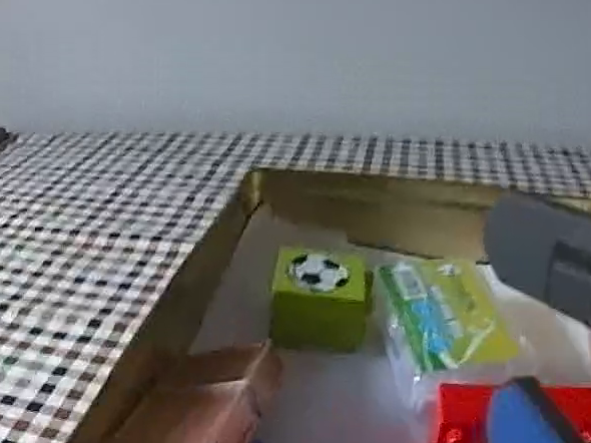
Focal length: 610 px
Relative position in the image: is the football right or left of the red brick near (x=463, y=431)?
Left

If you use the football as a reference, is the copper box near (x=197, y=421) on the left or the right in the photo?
Left

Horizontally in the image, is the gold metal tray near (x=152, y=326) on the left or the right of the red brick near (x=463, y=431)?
Left

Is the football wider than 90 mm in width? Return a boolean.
False

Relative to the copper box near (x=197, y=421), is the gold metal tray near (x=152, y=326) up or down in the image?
Up

